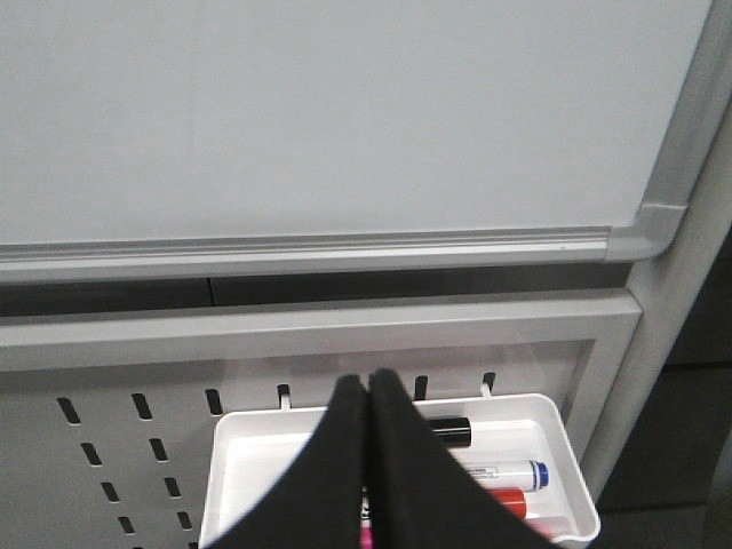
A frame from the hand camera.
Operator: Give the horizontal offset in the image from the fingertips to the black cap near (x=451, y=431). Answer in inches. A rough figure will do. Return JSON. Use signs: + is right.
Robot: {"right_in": 2}
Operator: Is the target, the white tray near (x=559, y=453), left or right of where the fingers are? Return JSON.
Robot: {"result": "right"}
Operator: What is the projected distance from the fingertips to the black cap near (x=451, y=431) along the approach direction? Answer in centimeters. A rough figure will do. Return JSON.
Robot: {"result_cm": 18}
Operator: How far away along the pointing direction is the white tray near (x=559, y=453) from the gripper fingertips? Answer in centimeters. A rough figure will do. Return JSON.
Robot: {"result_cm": 16}
